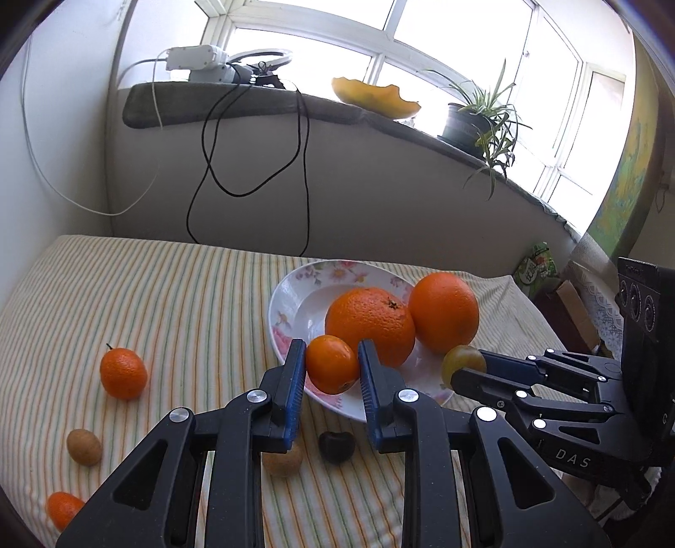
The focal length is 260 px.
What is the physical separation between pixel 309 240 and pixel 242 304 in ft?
1.02

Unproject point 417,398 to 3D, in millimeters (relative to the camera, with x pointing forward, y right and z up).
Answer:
(74, 27, -38)

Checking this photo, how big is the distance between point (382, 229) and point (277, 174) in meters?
0.25

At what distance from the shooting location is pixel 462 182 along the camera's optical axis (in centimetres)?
49.5

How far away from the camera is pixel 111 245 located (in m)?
0.22

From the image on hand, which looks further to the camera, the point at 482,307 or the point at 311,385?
the point at 482,307

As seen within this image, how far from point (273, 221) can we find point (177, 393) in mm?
373

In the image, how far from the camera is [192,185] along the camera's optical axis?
380mm

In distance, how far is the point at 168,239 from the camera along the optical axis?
42.8 centimetres

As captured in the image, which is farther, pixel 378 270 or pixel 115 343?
pixel 378 270

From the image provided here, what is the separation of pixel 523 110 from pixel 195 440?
6.379 feet

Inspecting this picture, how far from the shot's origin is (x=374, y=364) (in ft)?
0.32

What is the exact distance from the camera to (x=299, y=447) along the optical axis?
5.24 inches

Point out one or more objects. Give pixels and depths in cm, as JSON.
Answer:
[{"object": "striped cloth", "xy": [169, 295], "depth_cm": 20.5}, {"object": "floral plate", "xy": [295, 295], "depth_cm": 22.4}]

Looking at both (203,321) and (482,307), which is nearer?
(203,321)

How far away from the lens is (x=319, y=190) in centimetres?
45.1

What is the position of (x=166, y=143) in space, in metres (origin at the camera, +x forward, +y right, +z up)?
(0.318, -0.273, 0.224)

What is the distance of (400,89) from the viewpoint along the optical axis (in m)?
0.34
